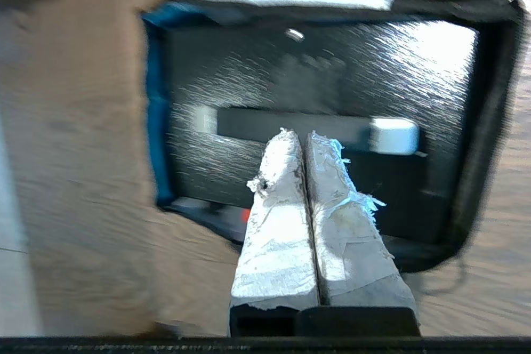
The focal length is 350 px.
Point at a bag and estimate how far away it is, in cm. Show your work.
Position in the image: (316, 50)
Edges: (147, 121), (507, 121)
Apparent size = 507 - 147 = 360 px
Physical size ≈ 30.4 cm
Depth = focal length × physical size / apparent size = 350 × 30.4 / 360 = 29.6 cm
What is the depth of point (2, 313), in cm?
81.5
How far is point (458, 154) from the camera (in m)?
0.25
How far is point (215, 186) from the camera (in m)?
0.33
